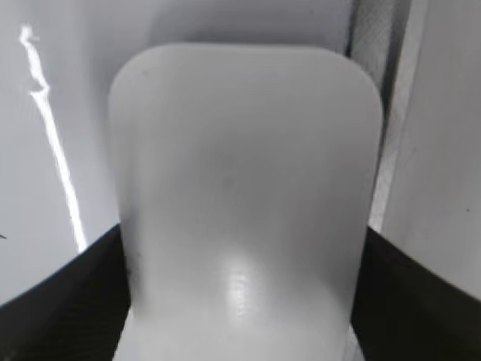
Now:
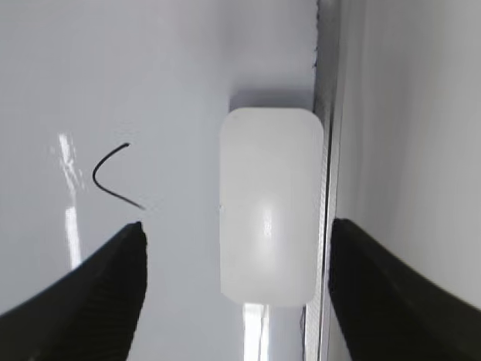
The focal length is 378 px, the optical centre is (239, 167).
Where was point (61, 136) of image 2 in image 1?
out of view
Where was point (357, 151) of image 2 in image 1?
[420, 134]
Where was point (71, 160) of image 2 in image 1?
out of view
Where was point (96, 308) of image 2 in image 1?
on the gripper
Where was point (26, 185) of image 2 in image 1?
out of view
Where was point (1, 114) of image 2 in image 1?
out of view
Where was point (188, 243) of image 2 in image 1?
hidden
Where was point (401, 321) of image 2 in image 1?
on the gripper
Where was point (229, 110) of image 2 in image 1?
[156, 50]
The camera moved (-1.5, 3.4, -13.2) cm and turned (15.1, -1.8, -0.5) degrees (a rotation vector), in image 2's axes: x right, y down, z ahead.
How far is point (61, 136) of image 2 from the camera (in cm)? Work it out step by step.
Match in image 1: out of view, so can't triangulate
Estimated depth: about 28.1 cm
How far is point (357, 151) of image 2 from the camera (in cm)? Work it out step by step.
Match in image 1: (420, 134)
Lens distortion: small
With the camera's turn undone = (420, 134) rotated by (-15.1, 1.8, 0.5) degrees = (437, 236)
Parallax in y = 236 - 151 = 85 px
Pixels from centre = 236 - 167 = 69 px
Depth = (focal length * move down - pixels from centre * move ahead) / parallax = (378 * 3.4 - 69 * (-13.2)) / 85 = (1285.2 - (-910.8)) / 85 = 2196 / 85 = 25.8 cm
